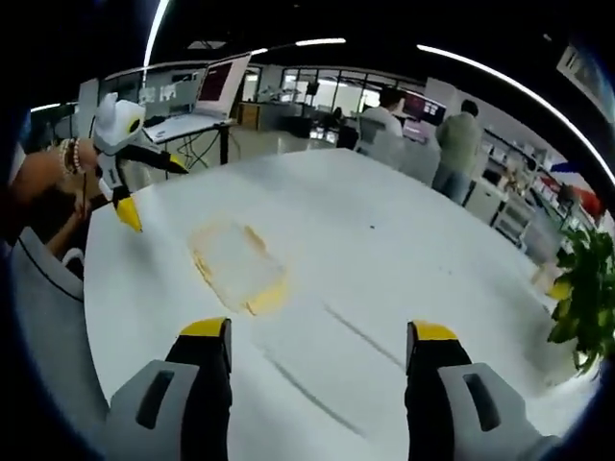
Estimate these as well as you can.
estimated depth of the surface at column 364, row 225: 46.2 cm
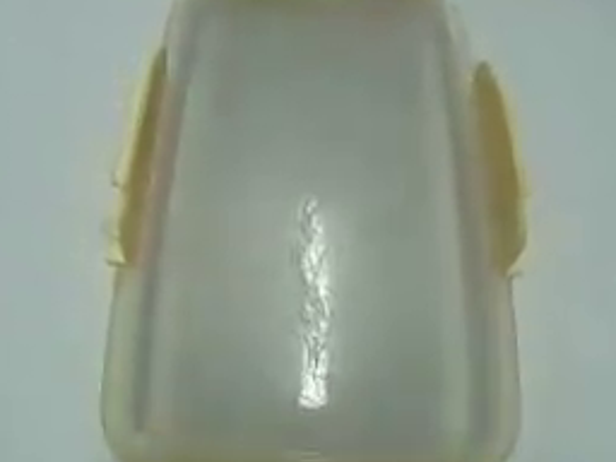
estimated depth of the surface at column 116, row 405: 12.1 cm
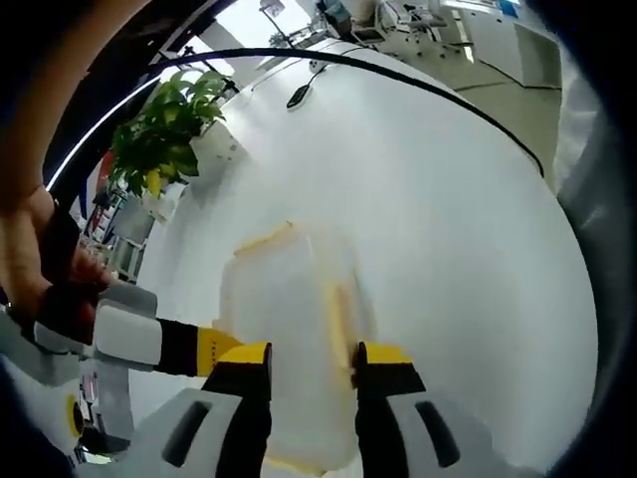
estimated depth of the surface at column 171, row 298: 39.9 cm
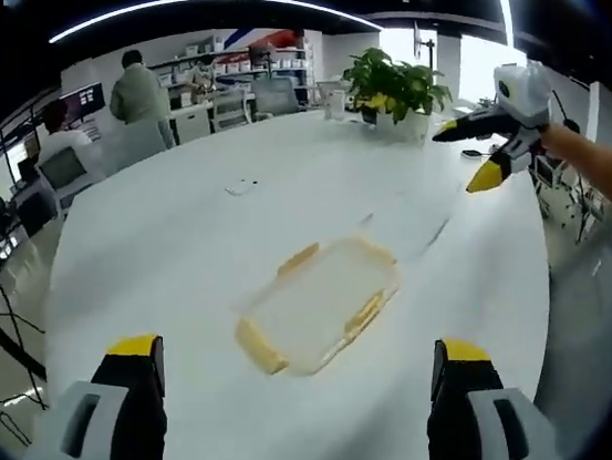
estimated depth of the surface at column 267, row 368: 18.4 cm
